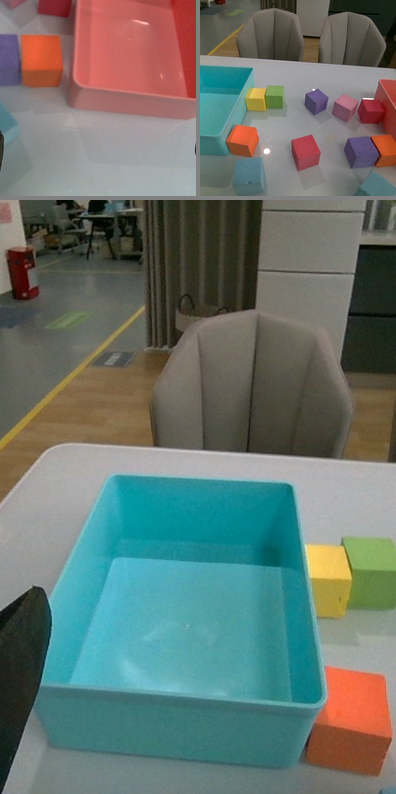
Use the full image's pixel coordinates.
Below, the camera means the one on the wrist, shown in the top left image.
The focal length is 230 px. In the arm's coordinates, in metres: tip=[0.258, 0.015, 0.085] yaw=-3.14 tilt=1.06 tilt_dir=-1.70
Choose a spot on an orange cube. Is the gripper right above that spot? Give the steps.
Orange cube: pixel (42, 59)
Going straight down, the gripper lands at: (38, 194)
Offset right in the picture ~ -0.020 m
Offset up in the picture ~ 0.165 m
Picture right, in the arm's axes = (cos(yaw), sin(yaw)) = (cos(-3.14), sin(-3.14)) = (-1.000, -0.002)
Picture up, in the arm's axes = (-sin(yaw), cos(yaw)) = (0.002, -1.000)
Move = offset right * picture right + offset up * picture up = -0.020 * (-1.000, -0.002) + 0.165 * (0.002, -1.000) = (0.020, -0.165) m
New position = tip + move = (0.258, 0.015) + (0.020, -0.165) = (0.278, -0.150) m
Distance to move = sqrt(0.020**2 + (-0.165)**2) = 0.166 m
Lined up (within 0.02 m)? 0.166 >= 0.02, so no
